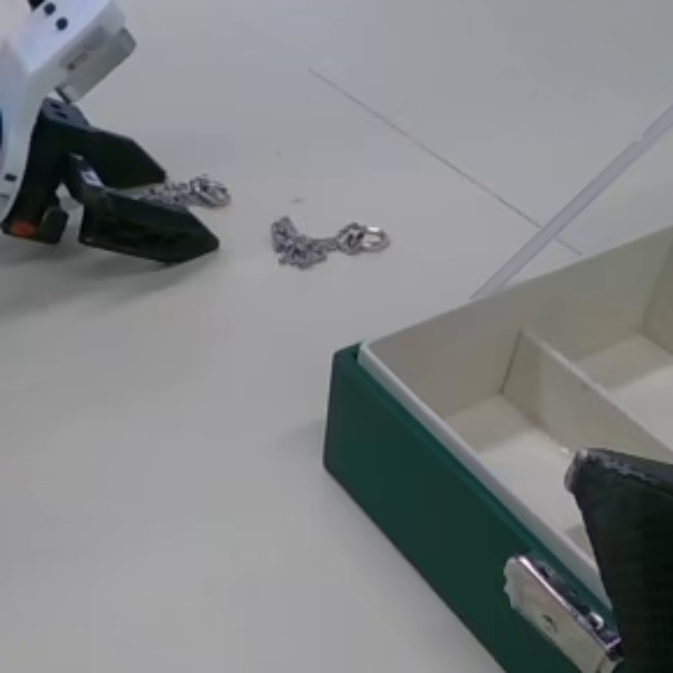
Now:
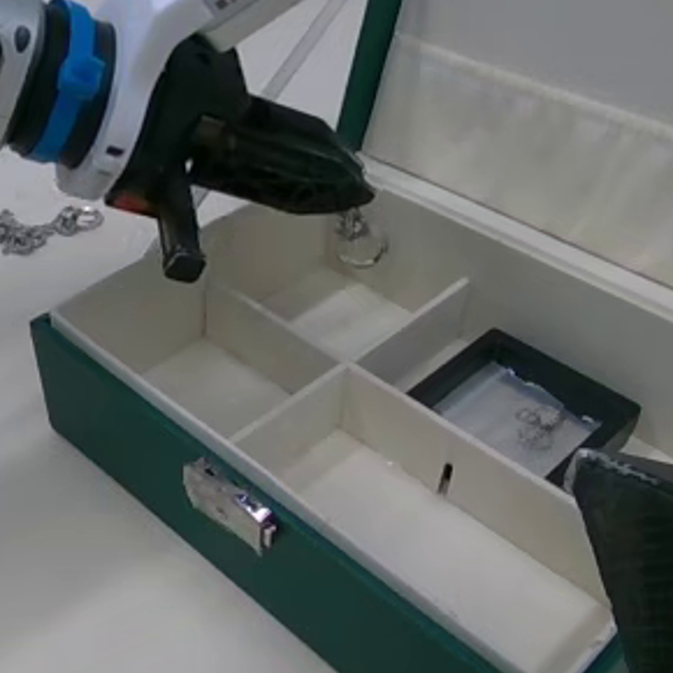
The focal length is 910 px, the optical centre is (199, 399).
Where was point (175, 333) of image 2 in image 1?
[475, 386]
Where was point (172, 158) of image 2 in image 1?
moved
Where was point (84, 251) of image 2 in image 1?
[369, 275]
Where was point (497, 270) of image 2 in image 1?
out of view
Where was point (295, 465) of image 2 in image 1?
hidden
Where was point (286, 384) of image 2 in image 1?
hidden
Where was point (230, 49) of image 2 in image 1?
moved
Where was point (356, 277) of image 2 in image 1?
out of view
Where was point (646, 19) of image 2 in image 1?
out of view
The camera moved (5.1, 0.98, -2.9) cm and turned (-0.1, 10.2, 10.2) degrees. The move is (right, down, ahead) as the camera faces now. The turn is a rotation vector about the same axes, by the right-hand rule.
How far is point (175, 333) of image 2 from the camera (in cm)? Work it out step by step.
In image 1: (475, 386)
Lens distortion: small
Without the rotation = (475, 386) rotated by (0.1, -10.2, -10.2) degrees = (300, 352)
Shift in x = 300 - 175 = 125 px
Pixels from centre = 300 - 199 = 101 px
Depth = (focal length * move right - pixels from centre * move ahead) / shift = (910 * 5.1 - 101 * (-2.9)) / 125 = (4641 - (-292.9)) / 125 = 4933.9 / 125 = 39.5 cm
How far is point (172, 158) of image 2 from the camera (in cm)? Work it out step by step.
In image 1: it moved, so can't triangulate
Depth ~ 29.9 cm
